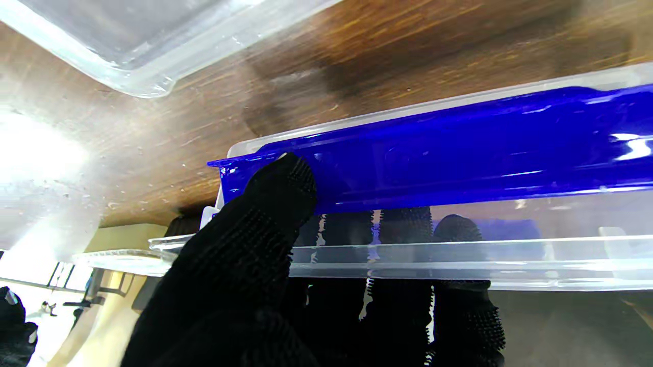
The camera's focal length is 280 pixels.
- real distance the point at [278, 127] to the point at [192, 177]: 0.11 meters
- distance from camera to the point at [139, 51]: 0.12 meters
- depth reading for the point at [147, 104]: 0.15 meters
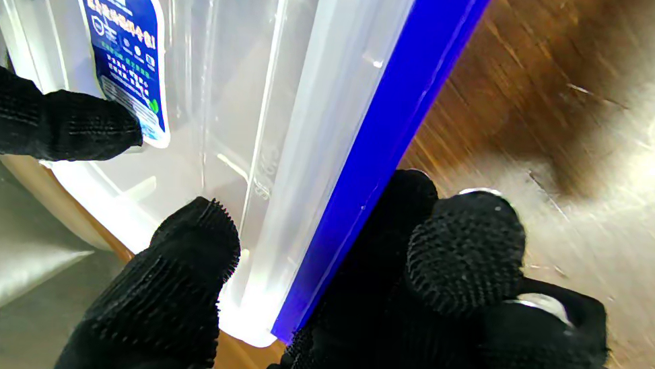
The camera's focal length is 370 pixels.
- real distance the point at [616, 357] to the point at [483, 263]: 0.12 meters
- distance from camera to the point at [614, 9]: 0.09 meters
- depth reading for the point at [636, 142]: 0.10 meters
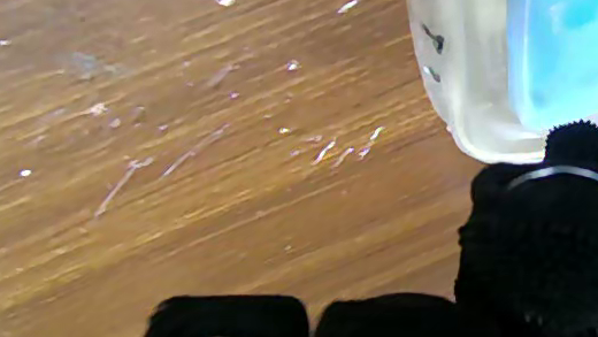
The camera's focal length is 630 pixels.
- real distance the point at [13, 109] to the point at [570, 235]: 0.14 meters
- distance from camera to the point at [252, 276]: 0.29 meters
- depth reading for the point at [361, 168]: 0.23 meters
